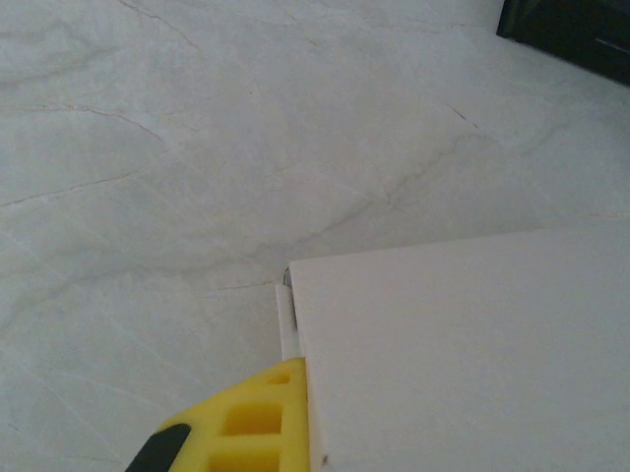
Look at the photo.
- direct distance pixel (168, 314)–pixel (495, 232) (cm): 17.2
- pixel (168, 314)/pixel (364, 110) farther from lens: pixel (364, 110)
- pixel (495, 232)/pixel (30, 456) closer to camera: pixel (30, 456)
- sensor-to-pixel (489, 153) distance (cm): 21.5
